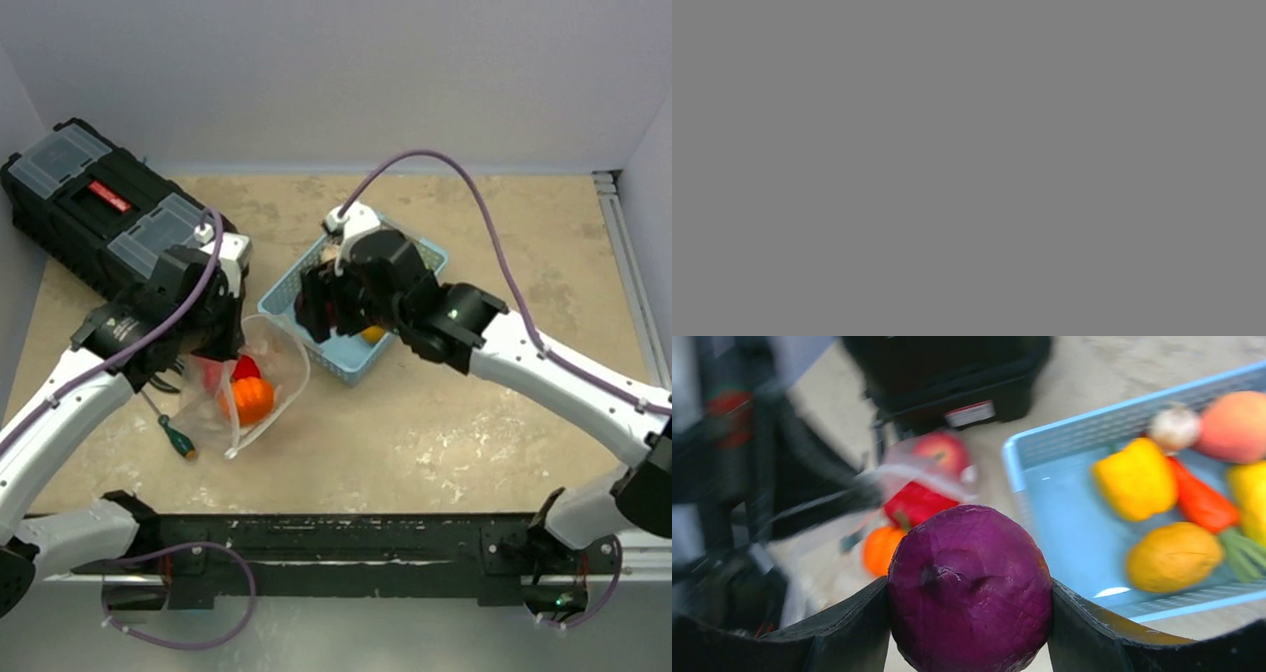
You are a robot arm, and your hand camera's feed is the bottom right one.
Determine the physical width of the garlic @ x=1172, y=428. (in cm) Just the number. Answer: 4.8
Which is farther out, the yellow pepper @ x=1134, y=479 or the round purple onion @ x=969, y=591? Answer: yellow pepper
